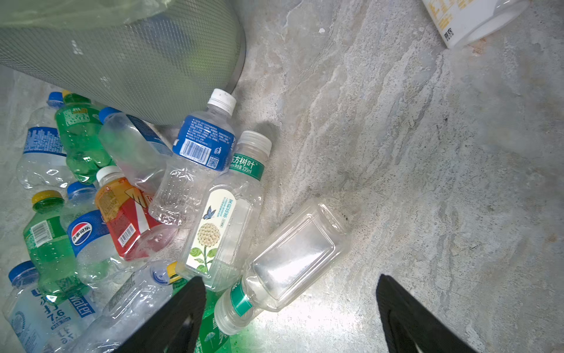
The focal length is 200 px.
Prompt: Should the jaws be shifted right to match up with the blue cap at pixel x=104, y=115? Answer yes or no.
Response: no

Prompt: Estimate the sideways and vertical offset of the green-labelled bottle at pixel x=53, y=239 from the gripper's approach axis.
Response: 31.4 centimeters to the left, 10.5 centimeters down

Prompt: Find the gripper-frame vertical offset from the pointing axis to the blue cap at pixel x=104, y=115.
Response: 2.7 centimeters up

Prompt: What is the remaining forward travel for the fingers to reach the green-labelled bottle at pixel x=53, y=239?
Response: 14.2 centimeters

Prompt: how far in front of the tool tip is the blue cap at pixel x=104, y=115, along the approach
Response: 24.2 centimeters

